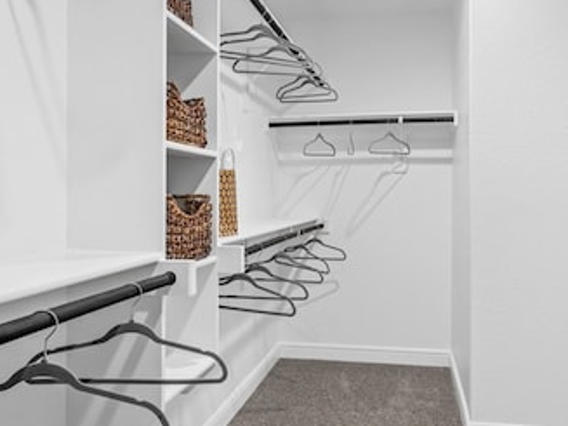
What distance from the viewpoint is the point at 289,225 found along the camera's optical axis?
2.96m

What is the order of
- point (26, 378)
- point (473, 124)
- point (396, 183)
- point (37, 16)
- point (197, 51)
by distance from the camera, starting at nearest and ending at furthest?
point (26, 378)
point (37, 16)
point (197, 51)
point (473, 124)
point (396, 183)

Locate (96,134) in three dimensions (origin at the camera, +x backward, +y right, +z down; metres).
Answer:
(-1.45, -0.50, -0.21)

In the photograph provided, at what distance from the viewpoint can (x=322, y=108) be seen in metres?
3.80

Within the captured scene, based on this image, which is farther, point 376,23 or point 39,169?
point 376,23

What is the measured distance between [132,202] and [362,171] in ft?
8.25

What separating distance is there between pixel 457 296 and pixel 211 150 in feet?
7.02

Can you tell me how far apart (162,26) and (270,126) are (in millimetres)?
2235

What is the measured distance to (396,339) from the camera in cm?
372

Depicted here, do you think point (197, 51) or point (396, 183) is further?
point (396, 183)

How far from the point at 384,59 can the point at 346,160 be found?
0.78 metres

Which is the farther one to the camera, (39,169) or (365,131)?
(365,131)

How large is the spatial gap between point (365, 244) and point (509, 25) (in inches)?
72.6

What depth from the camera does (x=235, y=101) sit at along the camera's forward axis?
2996 mm

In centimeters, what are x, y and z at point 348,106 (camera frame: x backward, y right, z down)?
(-379, 48, -78)

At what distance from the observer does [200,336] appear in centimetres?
173

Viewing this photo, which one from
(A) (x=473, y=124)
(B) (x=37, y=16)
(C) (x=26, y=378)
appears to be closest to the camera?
(C) (x=26, y=378)

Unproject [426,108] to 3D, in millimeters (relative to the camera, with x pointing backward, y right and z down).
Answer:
(-3660, 1026, -747)

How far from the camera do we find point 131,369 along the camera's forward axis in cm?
146

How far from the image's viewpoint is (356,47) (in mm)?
3761

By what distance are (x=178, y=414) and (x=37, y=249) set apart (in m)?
1.12

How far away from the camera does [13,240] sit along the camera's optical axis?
1305 millimetres

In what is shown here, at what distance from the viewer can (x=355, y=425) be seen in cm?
272
